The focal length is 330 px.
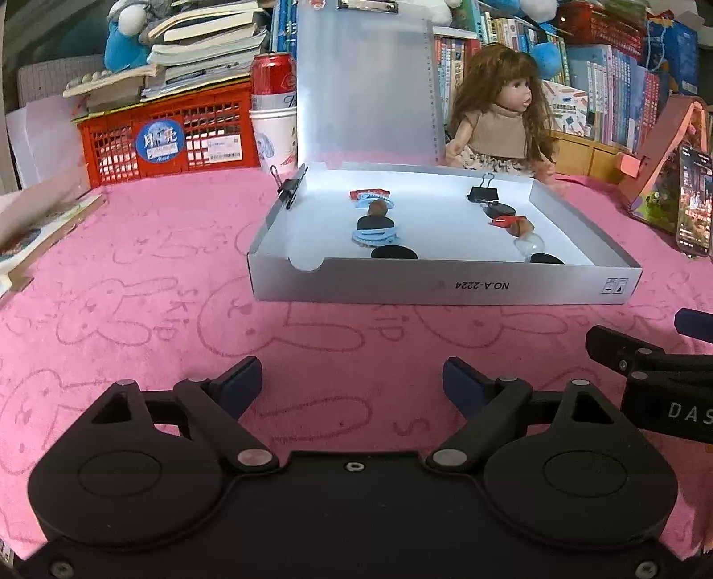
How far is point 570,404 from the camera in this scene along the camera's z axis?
71mm

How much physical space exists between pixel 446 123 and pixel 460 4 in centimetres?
26.3

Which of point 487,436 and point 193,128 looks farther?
point 193,128

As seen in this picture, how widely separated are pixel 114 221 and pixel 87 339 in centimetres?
23.7

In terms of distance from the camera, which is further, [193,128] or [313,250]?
[193,128]

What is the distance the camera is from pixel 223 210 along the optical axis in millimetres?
351

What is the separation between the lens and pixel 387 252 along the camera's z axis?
0.814 ft

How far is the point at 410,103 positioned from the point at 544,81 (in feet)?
0.919

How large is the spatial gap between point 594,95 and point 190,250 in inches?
29.55

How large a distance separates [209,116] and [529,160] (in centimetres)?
52.5

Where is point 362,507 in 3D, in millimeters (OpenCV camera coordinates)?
(1, 39, 47)

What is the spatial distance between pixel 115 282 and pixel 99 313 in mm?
43

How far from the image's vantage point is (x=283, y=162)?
0.468 meters

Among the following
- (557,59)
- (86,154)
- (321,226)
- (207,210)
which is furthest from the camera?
(86,154)

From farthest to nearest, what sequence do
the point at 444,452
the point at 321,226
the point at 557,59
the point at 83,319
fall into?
the point at 557,59
the point at 321,226
the point at 83,319
the point at 444,452

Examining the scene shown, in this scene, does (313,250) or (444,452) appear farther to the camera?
(313,250)

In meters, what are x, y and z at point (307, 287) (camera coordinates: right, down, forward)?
(-0.030, 0.005, 0.208)

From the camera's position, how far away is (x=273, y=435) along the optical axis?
136 mm

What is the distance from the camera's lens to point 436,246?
27.9cm

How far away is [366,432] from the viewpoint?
14.0cm

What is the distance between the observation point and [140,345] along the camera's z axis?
175mm

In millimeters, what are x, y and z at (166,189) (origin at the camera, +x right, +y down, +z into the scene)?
(-281, -136, 430)

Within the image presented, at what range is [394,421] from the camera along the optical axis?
0.145 metres
